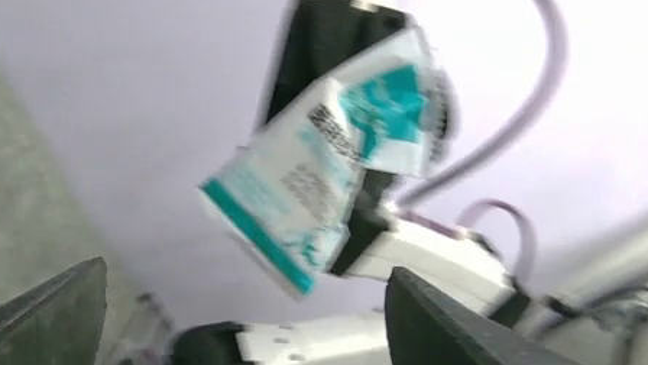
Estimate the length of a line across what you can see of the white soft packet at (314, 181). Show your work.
True size ≈ 9.3 cm
Opposite edges: (246, 247), (433, 70)
Size in pixels = sqrt((433 - 246)^2 + (247 - 70)^2) = 257 px
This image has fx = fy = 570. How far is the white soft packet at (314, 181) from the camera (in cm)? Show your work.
Distance from the camera = focal length * true size / size in pixels = 570 * 9.3 / 257 = 20.6 cm
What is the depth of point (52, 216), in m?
0.67
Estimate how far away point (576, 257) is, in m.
0.89
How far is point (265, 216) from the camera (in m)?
0.21
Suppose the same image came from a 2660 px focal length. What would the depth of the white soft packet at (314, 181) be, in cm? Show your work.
Distance from the camera = focal length * true size / size in pixels = 2660 * 9.3 / 257 = 96.3 cm
